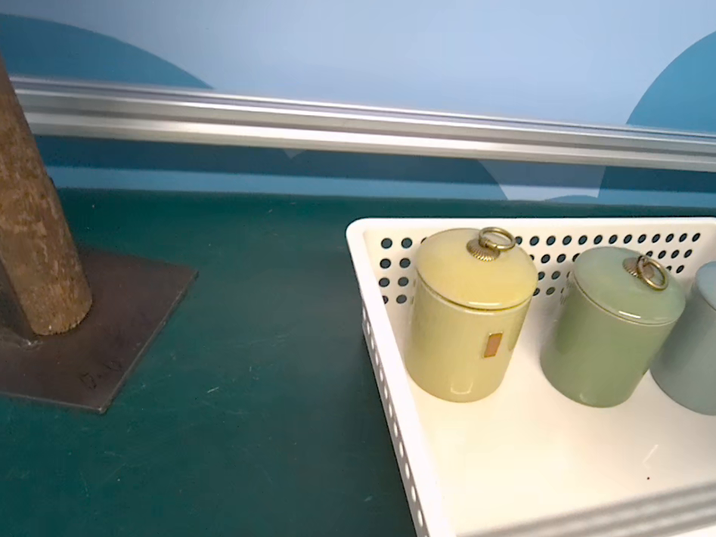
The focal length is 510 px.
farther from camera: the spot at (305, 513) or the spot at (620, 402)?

The spot at (620, 402)

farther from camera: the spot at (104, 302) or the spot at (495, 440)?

The spot at (104, 302)

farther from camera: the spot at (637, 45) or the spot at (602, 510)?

The spot at (637, 45)

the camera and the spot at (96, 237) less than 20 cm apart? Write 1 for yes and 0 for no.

0

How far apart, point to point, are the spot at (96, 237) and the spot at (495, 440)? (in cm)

35.1 cm

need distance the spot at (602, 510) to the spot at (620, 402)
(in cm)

9.2 cm

